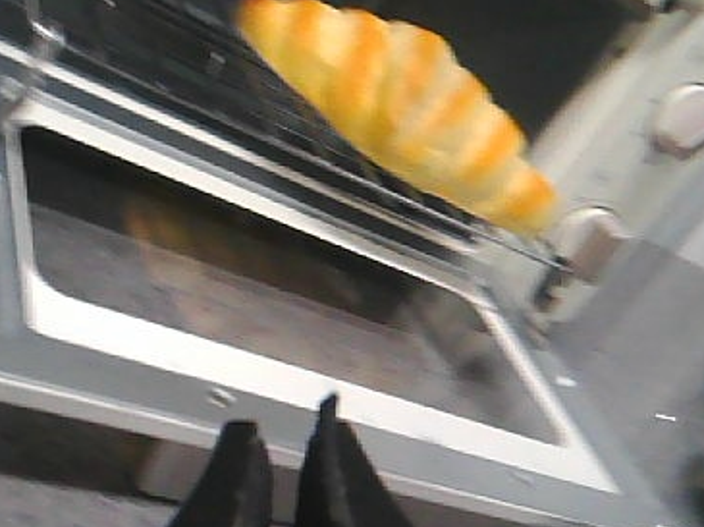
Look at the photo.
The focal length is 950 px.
Query: what's the real distance point x=263, y=2 to point x=635, y=33
(in inches)
Result: About 6.7 in.
Query: Determine the additional camera distance of point x=537, y=522 over point x=278, y=477. (in inches)
Result: Close to 8.8 in.
Query: Guess how far point x=263, y=2 is from the lens. (in inches)
Result: It's about 14.8 in away.
Query: Which is the more faraway one, point x=635, y=33 or point x=157, y=435?
Result: My answer is point x=635, y=33.
Query: Can you tell how far point x=490, y=477 is from the camera, in inches?
Result: Approximately 12.5 in.
Query: Taking 2 in as the threshold, is point x=213, y=485 beyond it from the camera? Return a boolean.
Result: True
Query: How distant is point x=278, y=477 from point x=213, y=485, in inches?
Result: I'd say 0.3 in.
